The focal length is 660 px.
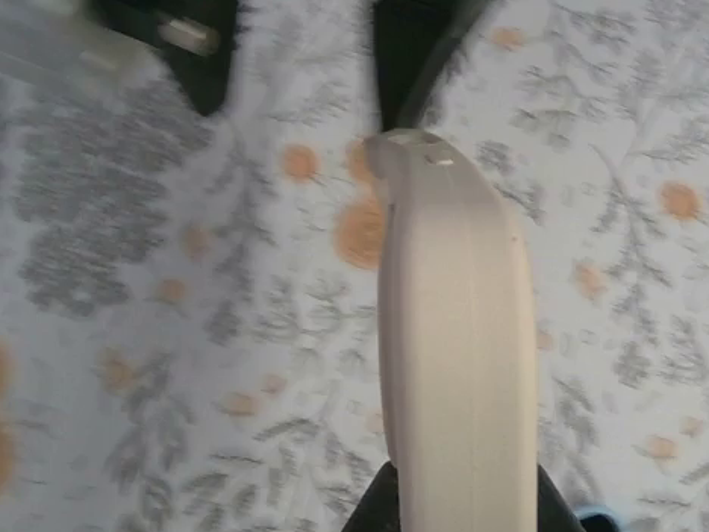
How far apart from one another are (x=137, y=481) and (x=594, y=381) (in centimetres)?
22.2

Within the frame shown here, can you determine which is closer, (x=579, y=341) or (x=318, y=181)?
(x=579, y=341)

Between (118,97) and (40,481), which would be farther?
(118,97)

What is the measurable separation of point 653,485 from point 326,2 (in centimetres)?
31.2

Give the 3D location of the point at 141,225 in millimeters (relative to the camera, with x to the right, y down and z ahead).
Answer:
(-108, -21, 357)

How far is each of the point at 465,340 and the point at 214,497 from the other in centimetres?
29.2

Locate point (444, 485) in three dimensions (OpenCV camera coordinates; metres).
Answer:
(0.008, 0.018, 0.054)

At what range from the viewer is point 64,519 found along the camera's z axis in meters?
0.323

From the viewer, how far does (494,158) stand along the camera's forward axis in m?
0.344

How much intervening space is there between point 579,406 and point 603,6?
22.8 centimetres

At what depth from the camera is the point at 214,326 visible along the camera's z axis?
1.110ft

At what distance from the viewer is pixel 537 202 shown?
13.17 inches

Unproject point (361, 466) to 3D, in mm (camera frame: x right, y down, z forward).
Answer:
(4, 94, 312)

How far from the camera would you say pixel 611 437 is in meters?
0.300

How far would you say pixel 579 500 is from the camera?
29.5 cm

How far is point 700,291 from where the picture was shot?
0.312 meters

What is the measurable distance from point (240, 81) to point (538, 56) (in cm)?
16.6

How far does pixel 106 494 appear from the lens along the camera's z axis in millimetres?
323

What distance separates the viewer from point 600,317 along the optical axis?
0.315 metres

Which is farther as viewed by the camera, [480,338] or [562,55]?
[562,55]

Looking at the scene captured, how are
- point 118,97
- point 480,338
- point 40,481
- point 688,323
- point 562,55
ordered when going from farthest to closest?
point 118,97 → point 562,55 → point 40,481 → point 688,323 → point 480,338

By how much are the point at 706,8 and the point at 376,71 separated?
11.38 inches

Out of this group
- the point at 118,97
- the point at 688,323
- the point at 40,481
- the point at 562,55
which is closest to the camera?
the point at 688,323
